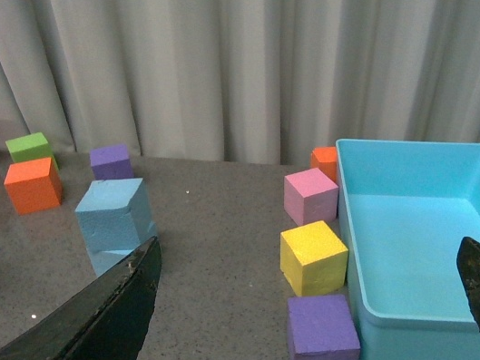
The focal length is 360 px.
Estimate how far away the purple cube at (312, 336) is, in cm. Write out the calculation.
Physical size ≈ 6.1 cm
Endpoints: (288, 336), (357, 336)
Size in pixels = 357 - 288 = 69 px
Distance = focal length · physical size / size in pixels = 360 · 6.1 / 69 = 31.8 cm
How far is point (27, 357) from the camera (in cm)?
5.9
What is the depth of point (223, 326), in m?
0.393
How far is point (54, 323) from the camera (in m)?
0.067
